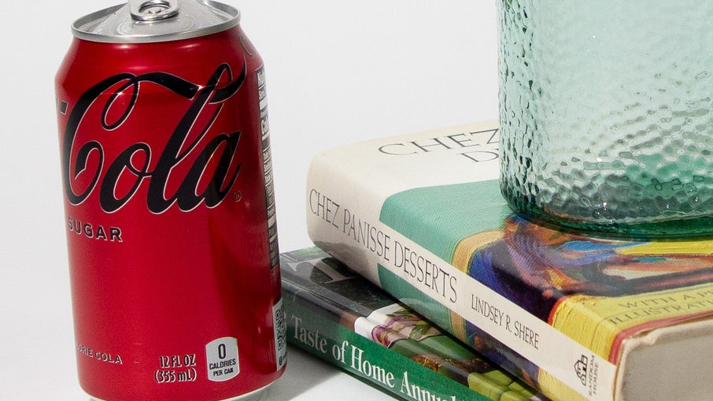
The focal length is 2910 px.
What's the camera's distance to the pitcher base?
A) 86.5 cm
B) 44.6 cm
A)

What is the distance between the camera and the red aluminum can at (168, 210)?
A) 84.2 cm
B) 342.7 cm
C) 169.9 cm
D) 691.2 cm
A)

